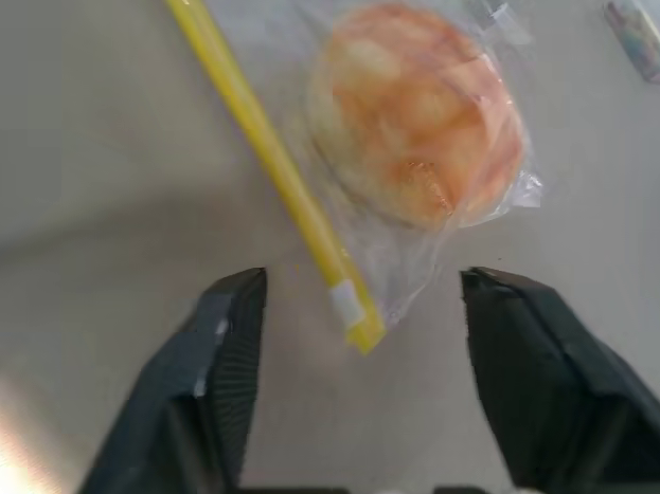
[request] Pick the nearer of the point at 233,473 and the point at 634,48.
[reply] The point at 233,473.
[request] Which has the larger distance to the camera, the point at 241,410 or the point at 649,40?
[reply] The point at 649,40.
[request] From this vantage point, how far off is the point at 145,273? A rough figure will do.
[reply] 0.10 m.
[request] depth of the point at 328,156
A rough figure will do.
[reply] 0.13 m.
